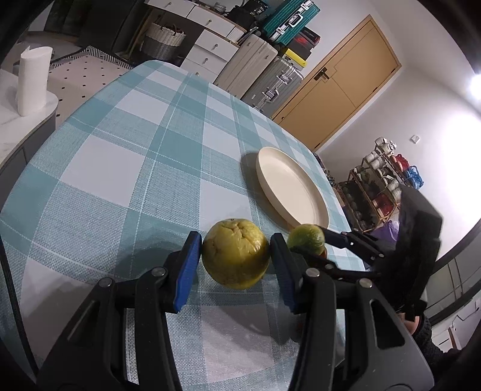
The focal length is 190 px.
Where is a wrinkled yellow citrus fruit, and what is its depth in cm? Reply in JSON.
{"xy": [235, 254], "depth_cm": 10.2}
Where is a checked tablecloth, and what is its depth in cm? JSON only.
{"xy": [135, 168], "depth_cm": 20.3}
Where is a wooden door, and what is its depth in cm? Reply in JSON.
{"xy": [340, 90], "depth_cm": 218.1}
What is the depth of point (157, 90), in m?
0.345
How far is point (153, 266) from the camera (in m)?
0.152
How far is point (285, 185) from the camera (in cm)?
40.5
